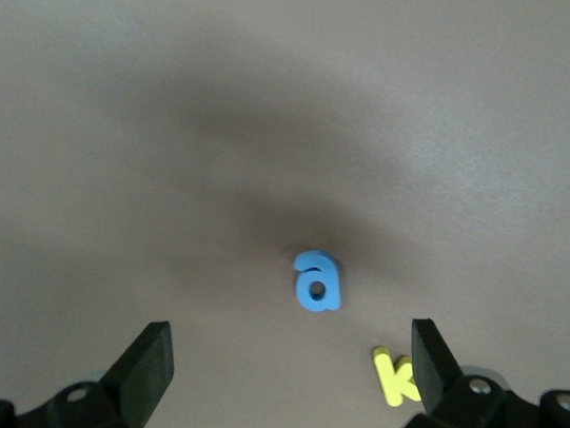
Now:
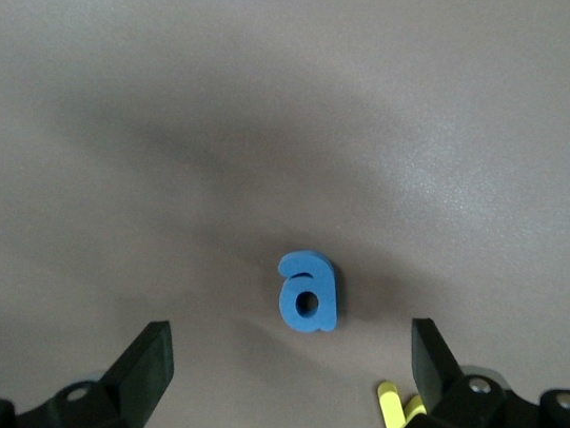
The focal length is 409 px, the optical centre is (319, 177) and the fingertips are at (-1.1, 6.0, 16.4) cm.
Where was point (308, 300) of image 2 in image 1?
[318, 287]
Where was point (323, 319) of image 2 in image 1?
[330, 302]
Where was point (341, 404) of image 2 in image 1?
[346, 364]
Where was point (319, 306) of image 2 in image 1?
[327, 292]
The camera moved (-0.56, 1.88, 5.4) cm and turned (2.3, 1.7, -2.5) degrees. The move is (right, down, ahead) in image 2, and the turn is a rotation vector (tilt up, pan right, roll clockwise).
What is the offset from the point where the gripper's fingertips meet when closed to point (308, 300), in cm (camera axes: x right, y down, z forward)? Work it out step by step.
Match in image 1: (318, 287)
Lens distortion: small
Without the rotation = (318, 287) rotated by (-2.3, -1.7, 2.5) degrees = (301, 304)
Parallax in x = 301 - 308 = -7 px, too small to triangulate
Depth ≈ 17.4 cm
Right of the camera = (x - centre x) · depth / focal length = (308 - 319) · 17.4 / 409 = -0.5 cm
Down from the camera = (y - centre y) · depth / focal length = (300 - 177) · 17.4 / 409 = 5.2 cm
From the fingertips = (right, down, depth) - fingertips = (-0.5, 5.2, 17.4) - (-1.1, 6.0, 16.4) = (0.6, -0.8, 1.0) cm
Is that point where the fingertips would close? maybe
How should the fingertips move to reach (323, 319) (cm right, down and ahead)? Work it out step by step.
Match in image 1: (330, 302)
Lens distortion: small
Without the rotation = (330, 302) rotated by (-2.3, -1.7, 2.5) degrees = (312, 320)
Parallax in x = 312 - 323 = -11 px
Pixels from centre = 312 - 319 = -7 px
Depth = (focal length · move right - pixels from centre · move ahead) / parallax = (409 · (-0.56) - (-7) · 5.4) / (-11) = (-229.04 - (-37.8)) / (-11) = -191.24 / (-11) = 17.4 cm
Right of the camera = (x - centre x) · depth / focal length = (323 - 319) · 17.4 / 409 = 0.2 cm
Down from the camera = (y - centre y) · depth / focal length = (319 - 177) · 17.4 / 409 = 6.0 cm
From the fingertips = (right, down, depth) - fingertips = (0.2, 6.0, 17.4) - (-1.1, 6.0, 16.4) = (1.3, 0.0, 1.0) cm
Is that point where the fingertips would close? maybe
